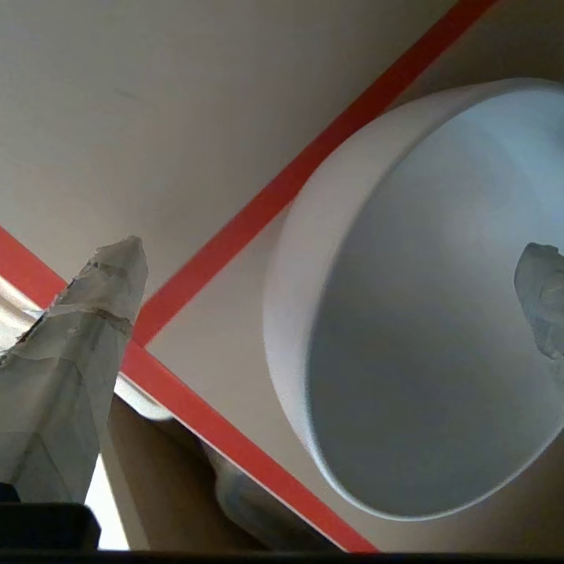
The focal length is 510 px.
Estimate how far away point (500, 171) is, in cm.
14.9
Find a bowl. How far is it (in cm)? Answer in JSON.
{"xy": [455, 313], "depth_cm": 16.9}
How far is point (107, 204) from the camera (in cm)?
13.6
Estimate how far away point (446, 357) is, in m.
0.166
